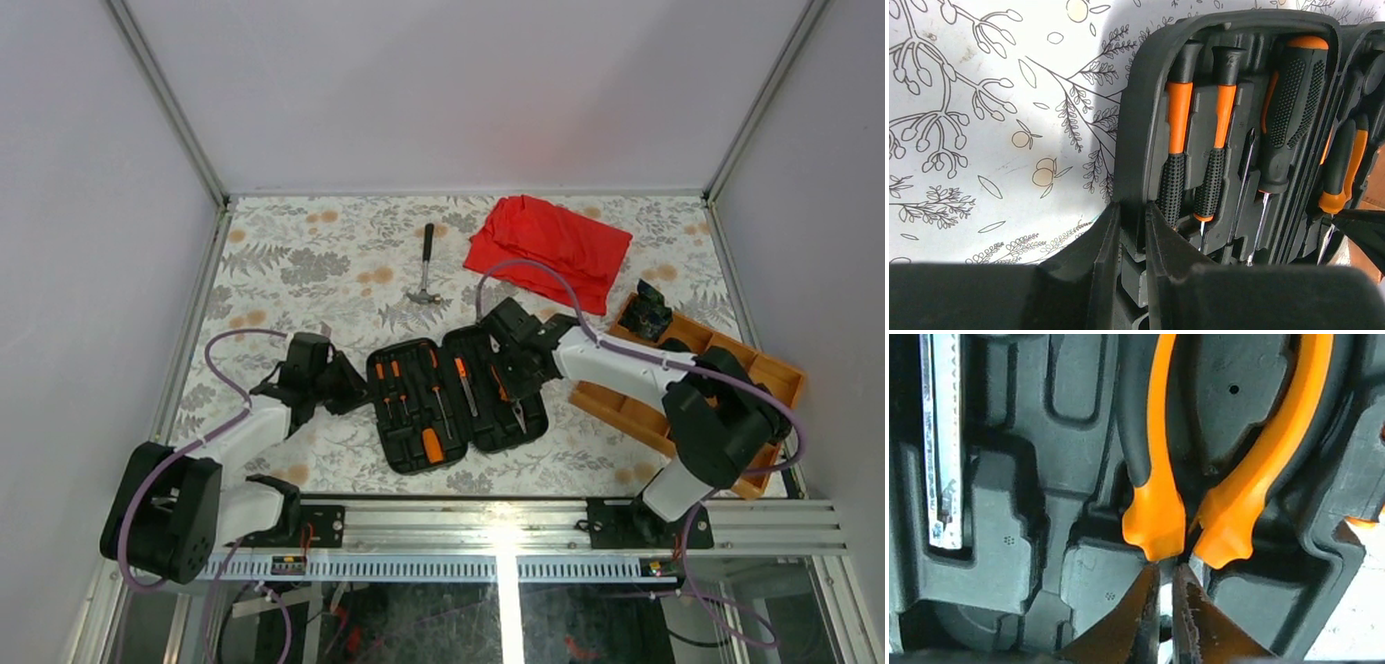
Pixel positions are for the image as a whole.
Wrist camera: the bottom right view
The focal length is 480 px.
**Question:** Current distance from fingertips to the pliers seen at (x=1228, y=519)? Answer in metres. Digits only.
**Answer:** 0.025

